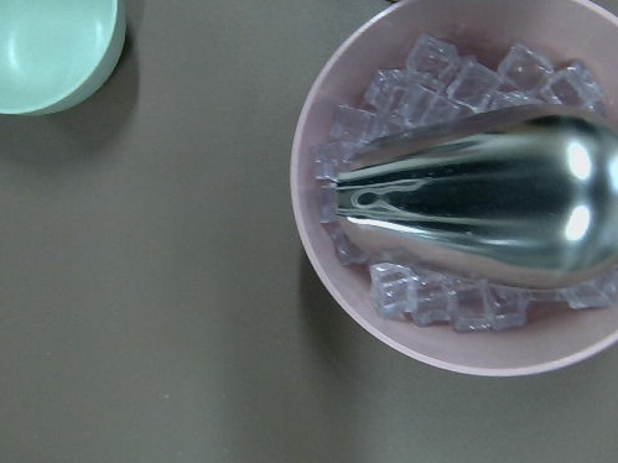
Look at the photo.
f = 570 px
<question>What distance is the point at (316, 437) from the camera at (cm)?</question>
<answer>Roughly 38.2 centimeters.</answer>
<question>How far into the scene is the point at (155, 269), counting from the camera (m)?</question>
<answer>Around 0.399 meters.</answer>
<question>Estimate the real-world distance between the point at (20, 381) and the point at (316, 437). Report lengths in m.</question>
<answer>Roughly 0.213 meters in a straight line.</answer>
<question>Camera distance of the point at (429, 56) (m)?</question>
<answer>The point at (429, 56) sits about 0.330 meters away.</answer>
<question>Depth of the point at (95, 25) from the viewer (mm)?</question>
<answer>Roughly 403 millimeters from the viewpoint.</answer>
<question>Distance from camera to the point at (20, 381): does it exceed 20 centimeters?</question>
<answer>Yes</answer>
